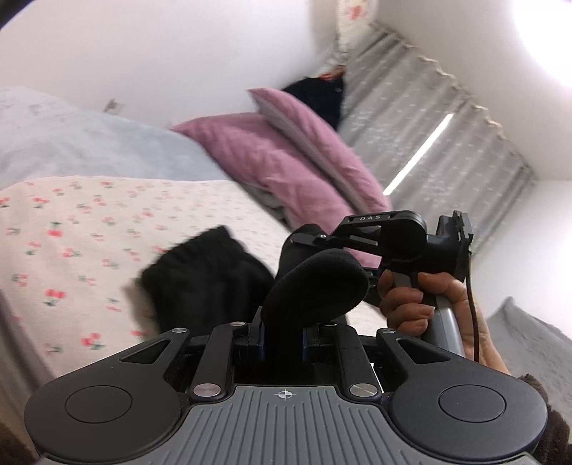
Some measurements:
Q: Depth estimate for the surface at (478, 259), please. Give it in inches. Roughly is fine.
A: ~86in.
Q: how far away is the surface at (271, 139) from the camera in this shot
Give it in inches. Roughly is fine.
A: ~30in.
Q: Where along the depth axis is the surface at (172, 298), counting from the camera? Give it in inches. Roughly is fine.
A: ~7in.
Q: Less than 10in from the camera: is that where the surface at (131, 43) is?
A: Nope.
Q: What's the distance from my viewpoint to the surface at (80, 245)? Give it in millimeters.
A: ~178mm.
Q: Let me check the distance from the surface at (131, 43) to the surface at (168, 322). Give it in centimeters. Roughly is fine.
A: ~120cm.
